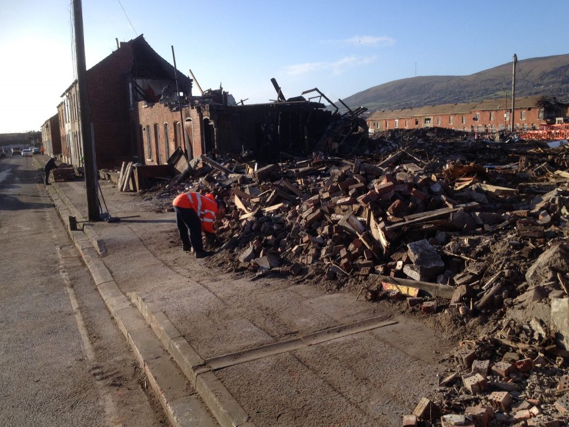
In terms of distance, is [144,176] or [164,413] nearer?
[164,413]

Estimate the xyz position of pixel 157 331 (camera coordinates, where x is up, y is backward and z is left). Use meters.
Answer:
(-1.47, -6.09, 1.59)

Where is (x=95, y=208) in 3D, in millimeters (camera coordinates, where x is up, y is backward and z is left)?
(134, -14402, 5574)

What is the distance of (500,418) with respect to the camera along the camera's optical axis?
3490 millimetres

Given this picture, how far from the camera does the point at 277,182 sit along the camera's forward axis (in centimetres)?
1214

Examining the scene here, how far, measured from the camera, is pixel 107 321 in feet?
23.1

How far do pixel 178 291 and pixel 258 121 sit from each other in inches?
586

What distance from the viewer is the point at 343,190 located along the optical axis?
9261mm

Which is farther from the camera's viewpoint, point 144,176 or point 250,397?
point 144,176

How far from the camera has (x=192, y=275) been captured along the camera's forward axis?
8.40m

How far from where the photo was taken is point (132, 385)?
5118 millimetres

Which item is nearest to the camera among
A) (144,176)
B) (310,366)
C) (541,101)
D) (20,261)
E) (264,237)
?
(310,366)

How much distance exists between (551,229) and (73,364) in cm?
595

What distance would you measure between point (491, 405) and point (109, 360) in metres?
4.17

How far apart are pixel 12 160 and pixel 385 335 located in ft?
258

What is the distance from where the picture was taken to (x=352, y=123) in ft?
72.5

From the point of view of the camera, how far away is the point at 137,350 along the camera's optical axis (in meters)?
5.65

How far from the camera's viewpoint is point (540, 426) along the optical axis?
10.6 ft

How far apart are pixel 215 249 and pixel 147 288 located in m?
2.20

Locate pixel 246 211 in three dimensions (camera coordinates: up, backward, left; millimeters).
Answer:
(52, -11067, 855)

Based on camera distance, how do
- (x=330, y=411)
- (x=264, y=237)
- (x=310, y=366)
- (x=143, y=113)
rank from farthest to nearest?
(x=143, y=113) > (x=264, y=237) > (x=310, y=366) > (x=330, y=411)

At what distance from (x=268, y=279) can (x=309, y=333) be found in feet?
7.38

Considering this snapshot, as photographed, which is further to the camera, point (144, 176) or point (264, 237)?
point (144, 176)
